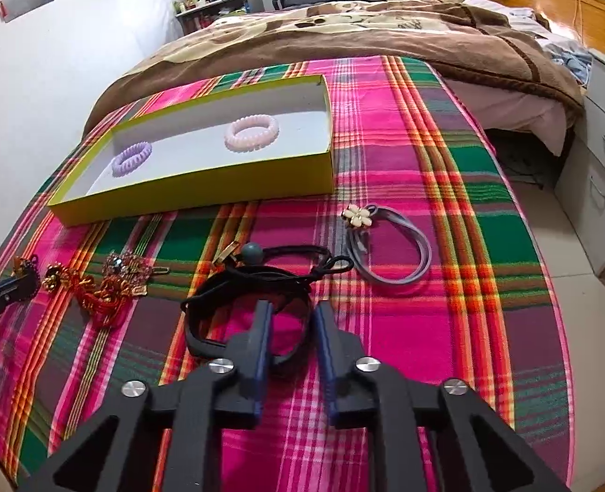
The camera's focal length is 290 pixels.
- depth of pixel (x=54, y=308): 16.4 centimeters
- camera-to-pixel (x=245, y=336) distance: 9.6 centimeters
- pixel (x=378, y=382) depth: 7.2 centimeters
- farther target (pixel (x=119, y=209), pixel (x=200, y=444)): pixel (x=119, y=209)
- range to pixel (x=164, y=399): 6.5 centimeters
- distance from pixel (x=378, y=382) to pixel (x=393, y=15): 124.0 centimeters
